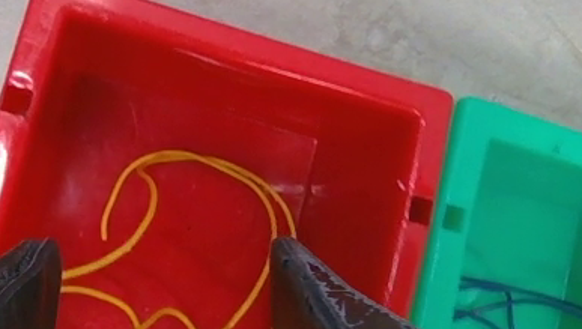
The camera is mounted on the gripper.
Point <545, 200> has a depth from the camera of 27.9 centimetres.
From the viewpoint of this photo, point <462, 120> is 18.9 centimetres away.
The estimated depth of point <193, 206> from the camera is 24.1 centimetres.
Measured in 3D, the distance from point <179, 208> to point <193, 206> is 0.5 centimetres.
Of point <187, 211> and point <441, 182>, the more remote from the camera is point <187, 211>.
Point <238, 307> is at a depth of 24.5 centimetres.
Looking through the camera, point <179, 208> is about 23.9 centimetres away.
